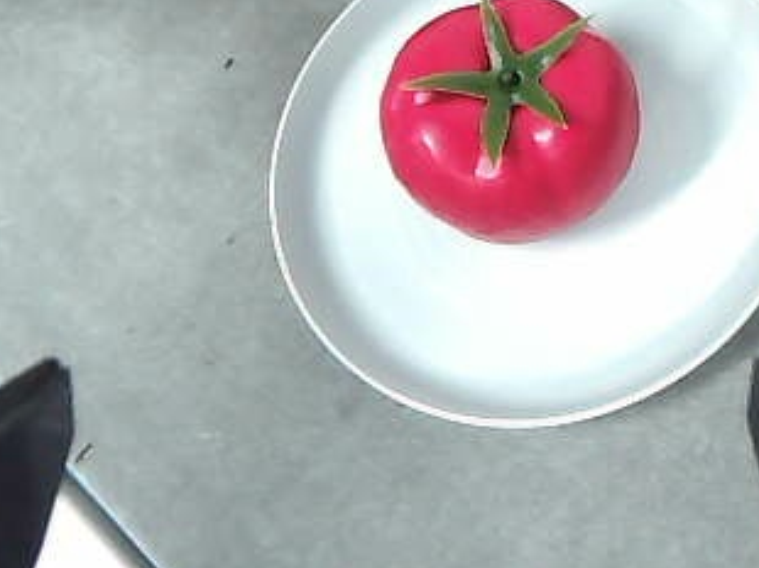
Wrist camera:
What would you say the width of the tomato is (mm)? For the tomato, the width is 78 mm.
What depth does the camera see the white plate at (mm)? The picture puts the white plate at a depth of 356 mm.
